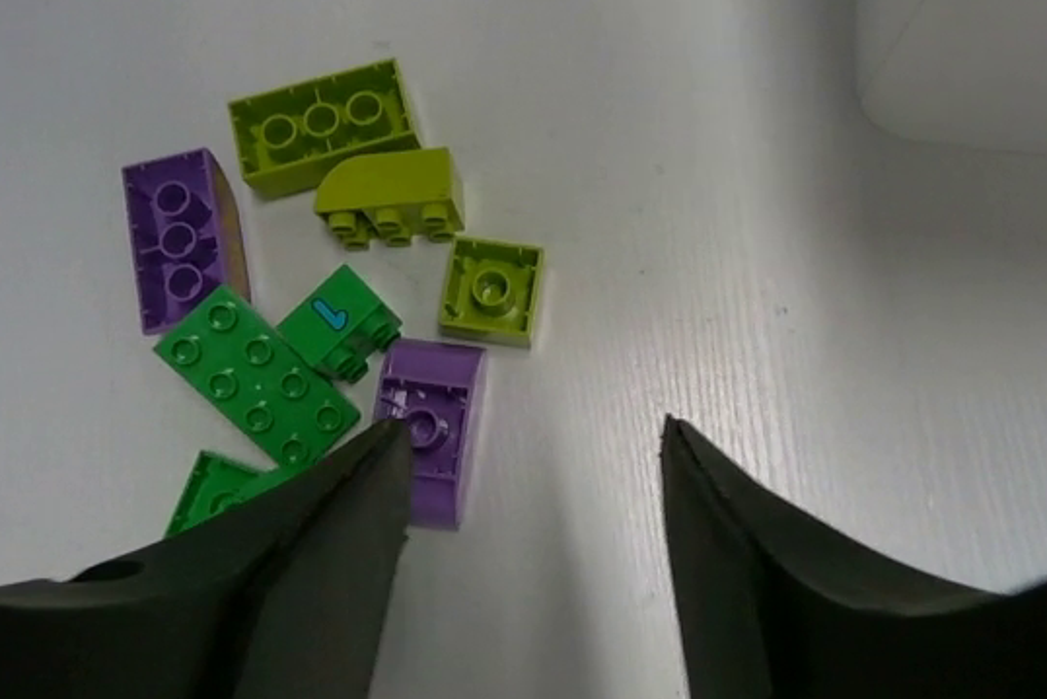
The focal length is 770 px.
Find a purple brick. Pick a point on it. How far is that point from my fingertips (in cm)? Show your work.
Where the fingertips would meet: at (534, 437), depth ≈ 14.9 cm
Purple brick: at (180, 199), depth ≈ 27.8 cm
Ahead = object depth - fingertip depth = 27.8 - 14.9 = 12.9 cm
Right of the fingertips ≈ -13.6 cm
Down from the fingertips ≈ -7.3 cm
Straight-line distance = sqrt(ahead^2 + right^2 + down^2) = sqrt(12.9^2 + (-13.6)^2 + (-7.3)^2) = 20.1 cm
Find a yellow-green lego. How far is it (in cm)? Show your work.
Pixel: (296, 131)
Edge pixels: (238, 154), (408, 107)
Span in pixels = sqrt((408 - 238)^2 + (154 - 107)^2) = 176 px
Real span ≈ 6.4 cm
Distance = focal length * real span / span in pixels = 770 * 6.4 / 176 = 28.0 cm
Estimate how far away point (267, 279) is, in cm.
28.5
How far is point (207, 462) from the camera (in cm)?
26.4
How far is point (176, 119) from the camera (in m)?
0.299
